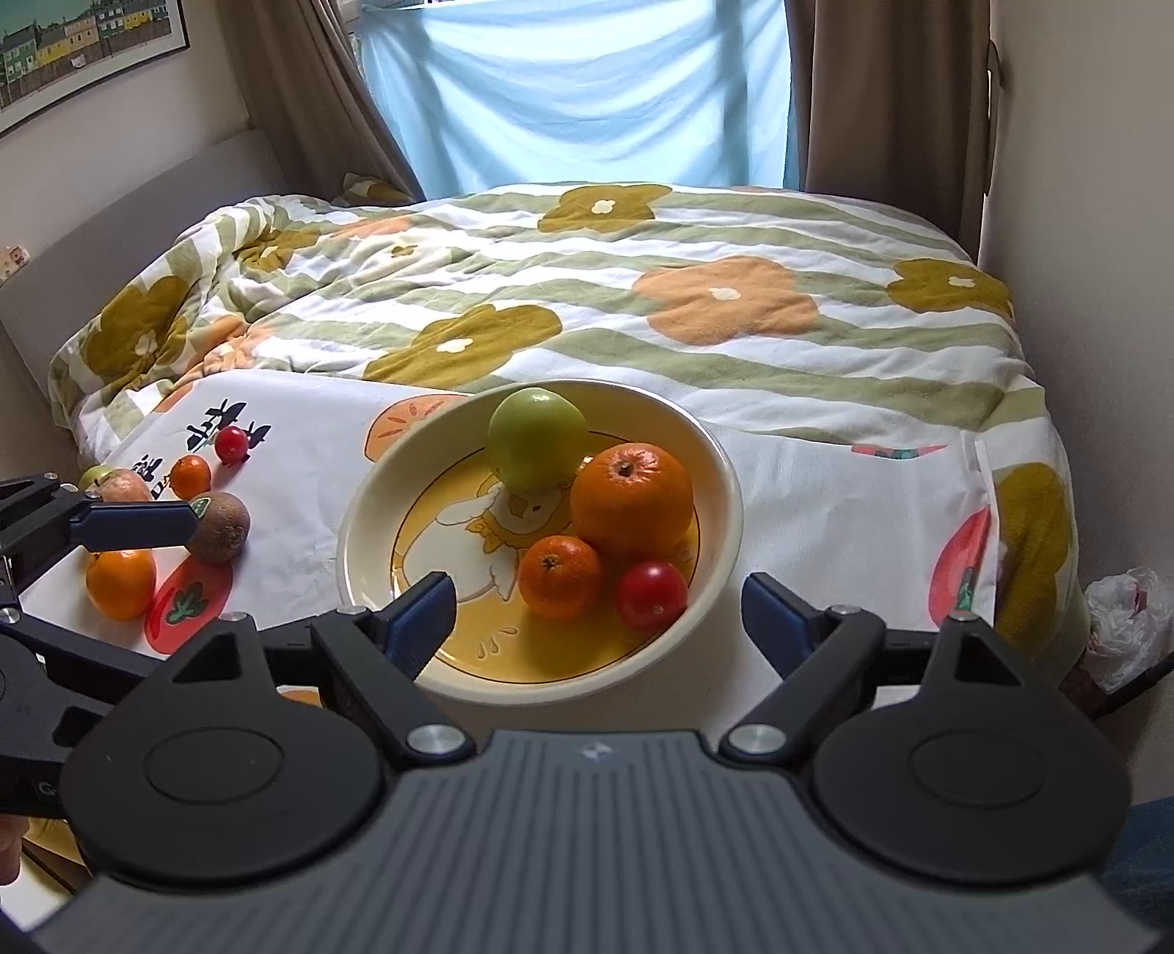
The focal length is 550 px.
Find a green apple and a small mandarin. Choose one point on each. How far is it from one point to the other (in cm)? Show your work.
Green apple: pixel (538, 439), depth ~ 27.2 cm
Small mandarin: pixel (562, 574), depth ~ 22.3 cm
Offset across the image ~ 5.9 cm
Depth offset = 27.2 - 22.3 = 4.9 cm
Straight-line distance = sqrt(offset across the image**2 + depth offset**2) = sqrt(5.9**2 + 4.9**2) = 7.7 cm
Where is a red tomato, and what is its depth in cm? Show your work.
Location: (651, 595)
Edges: (623, 623), (677, 569)
Apparent span = sqrt((677 - 623)**2 + (623 - 569)**2) = 76 px
Real span ~ 3.1 cm
Depth = focal length * real span / apparent span = 550 * 3.1 / 76 = 22.4 cm
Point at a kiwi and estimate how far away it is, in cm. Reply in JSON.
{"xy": [221, 525], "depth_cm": 27.8}
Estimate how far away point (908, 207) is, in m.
1.095
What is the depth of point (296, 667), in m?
0.077
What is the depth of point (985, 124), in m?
0.810
